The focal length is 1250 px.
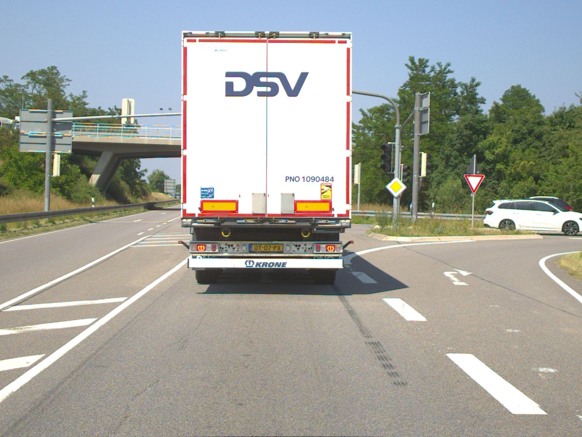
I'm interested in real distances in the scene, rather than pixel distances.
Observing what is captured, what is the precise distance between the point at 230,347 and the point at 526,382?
324cm

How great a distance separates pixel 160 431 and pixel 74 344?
4.69m

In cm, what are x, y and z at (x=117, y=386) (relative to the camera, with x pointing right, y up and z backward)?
(-137, -132, -981)

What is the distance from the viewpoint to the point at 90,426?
26.9 ft

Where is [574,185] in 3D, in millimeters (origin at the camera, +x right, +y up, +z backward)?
(17254, 1992, -75961)

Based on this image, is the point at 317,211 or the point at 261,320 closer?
the point at 261,320

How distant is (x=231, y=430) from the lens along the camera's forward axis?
26.8 ft

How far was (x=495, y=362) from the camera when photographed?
11688 mm

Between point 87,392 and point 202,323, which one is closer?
point 87,392

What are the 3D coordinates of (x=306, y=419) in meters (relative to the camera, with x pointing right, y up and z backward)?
(0.10, -1.37, -8.56)

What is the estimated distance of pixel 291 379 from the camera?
10.3 m

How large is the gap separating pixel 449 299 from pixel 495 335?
4.79 meters

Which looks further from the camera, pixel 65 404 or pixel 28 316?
pixel 28 316

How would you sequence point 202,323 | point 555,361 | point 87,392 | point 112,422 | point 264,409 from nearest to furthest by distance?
point 112,422, point 264,409, point 87,392, point 555,361, point 202,323

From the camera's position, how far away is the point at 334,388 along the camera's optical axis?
1003 centimetres

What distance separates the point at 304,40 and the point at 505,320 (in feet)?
17.6

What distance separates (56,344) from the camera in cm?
1250

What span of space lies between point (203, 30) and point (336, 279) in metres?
5.17

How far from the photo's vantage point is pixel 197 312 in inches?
635

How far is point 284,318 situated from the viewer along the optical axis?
50.4 feet

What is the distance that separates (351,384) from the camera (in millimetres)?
10134

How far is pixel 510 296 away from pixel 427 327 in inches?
200

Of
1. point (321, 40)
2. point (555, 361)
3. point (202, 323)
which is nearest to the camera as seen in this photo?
point (555, 361)
